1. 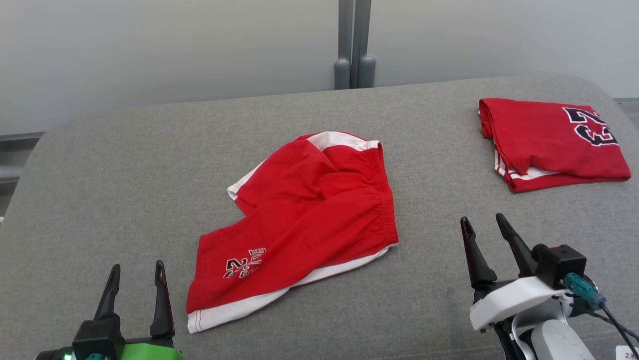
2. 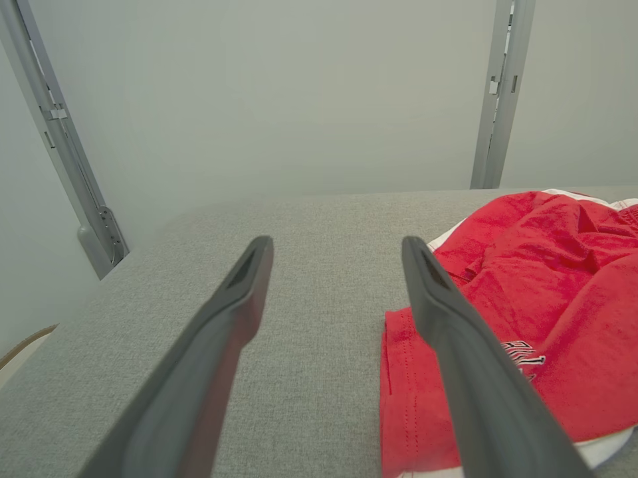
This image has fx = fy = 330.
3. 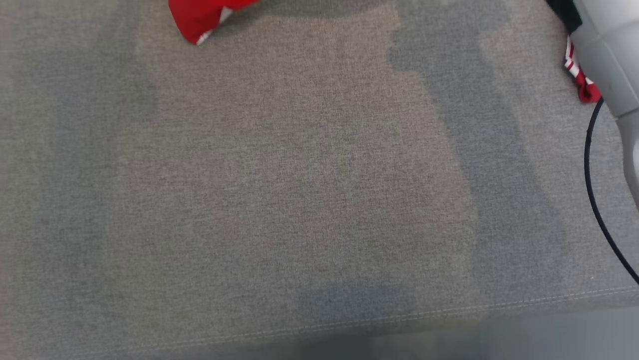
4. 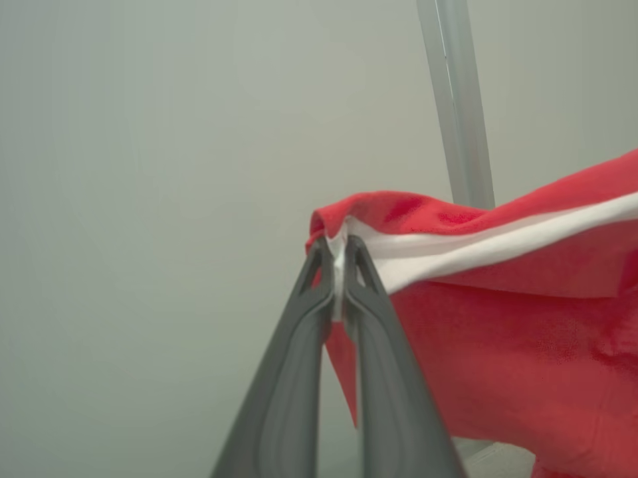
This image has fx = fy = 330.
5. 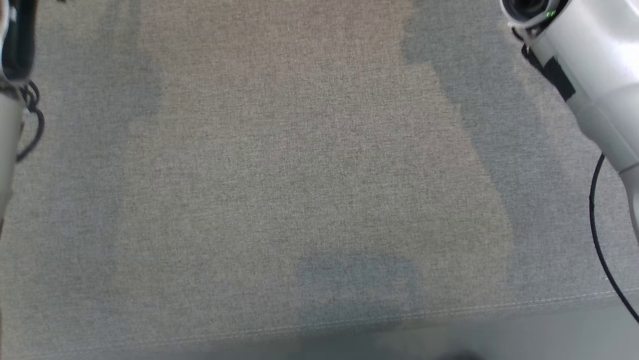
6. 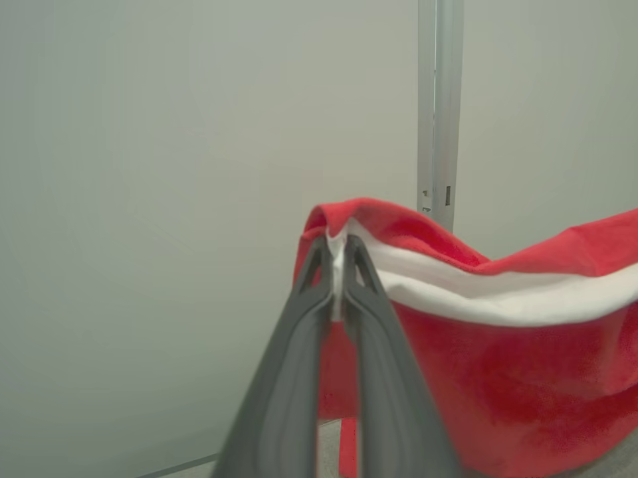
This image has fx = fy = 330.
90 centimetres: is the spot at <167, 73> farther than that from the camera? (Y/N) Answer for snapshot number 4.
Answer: N.
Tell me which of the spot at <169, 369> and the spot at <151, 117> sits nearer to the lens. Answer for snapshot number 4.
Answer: spot at <151, 117>
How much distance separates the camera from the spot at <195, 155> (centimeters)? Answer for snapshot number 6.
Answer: 41.6
